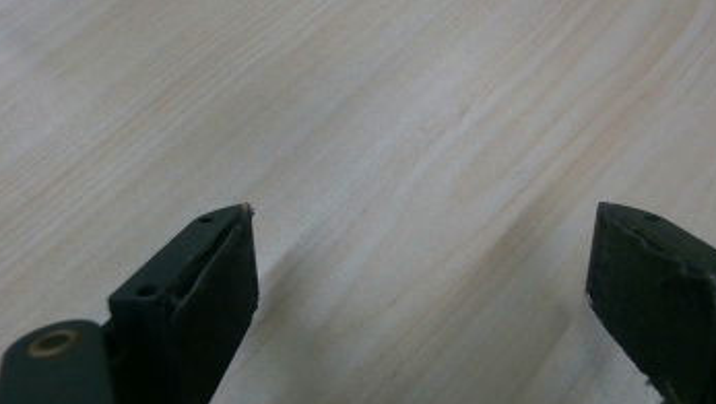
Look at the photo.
Point 401,85 appears at a camera distance of 132 millimeters.
In this image, the depth of point 535,7 is roughly 139 millimeters.
From where the picture was taken, point 692,106 is about 122 millimeters away.
Out of point 630,382 and point 184,213, closest to the camera is point 630,382.
Of point 349,128 and point 661,256, the one with the larger depth is point 349,128.
